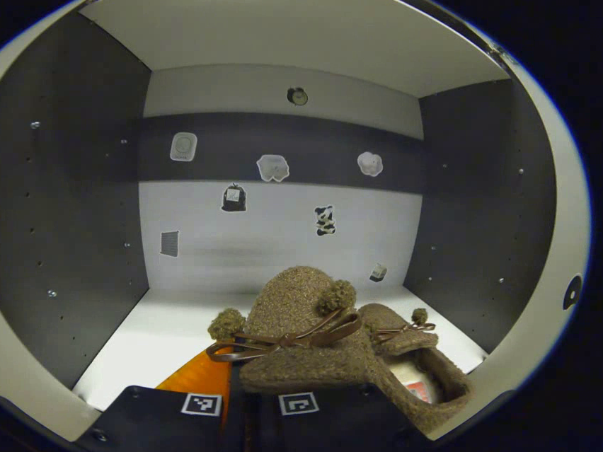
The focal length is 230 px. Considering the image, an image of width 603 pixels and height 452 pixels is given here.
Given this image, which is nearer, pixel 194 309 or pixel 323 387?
pixel 323 387

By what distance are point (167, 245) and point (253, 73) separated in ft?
1.069

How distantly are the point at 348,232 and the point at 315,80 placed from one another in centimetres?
28.1

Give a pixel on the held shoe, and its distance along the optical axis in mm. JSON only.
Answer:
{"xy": [303, 347], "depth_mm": 104}

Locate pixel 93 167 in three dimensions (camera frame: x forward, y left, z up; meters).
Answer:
(0.151, 0.206, 0.073)

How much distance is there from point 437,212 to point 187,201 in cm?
41.7

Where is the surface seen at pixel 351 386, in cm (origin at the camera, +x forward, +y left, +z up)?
(7.4, -2.8, -7.8)

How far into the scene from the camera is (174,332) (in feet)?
0.749

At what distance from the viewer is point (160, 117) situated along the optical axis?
0.237 m

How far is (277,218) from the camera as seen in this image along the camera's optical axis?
1.083 feet

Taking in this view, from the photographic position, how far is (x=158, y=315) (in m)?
0.253

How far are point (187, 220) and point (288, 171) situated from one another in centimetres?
16.5

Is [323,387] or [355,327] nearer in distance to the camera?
[323,387]

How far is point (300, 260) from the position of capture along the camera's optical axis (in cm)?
36.3

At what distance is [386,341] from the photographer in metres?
0.159

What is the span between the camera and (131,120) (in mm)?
207

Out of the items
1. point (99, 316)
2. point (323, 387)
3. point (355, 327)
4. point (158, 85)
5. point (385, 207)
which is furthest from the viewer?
point (385, 207)

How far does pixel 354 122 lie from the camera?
0.317m

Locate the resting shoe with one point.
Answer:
[414,357]

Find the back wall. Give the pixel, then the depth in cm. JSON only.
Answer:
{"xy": [279, 244], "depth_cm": 34.4}
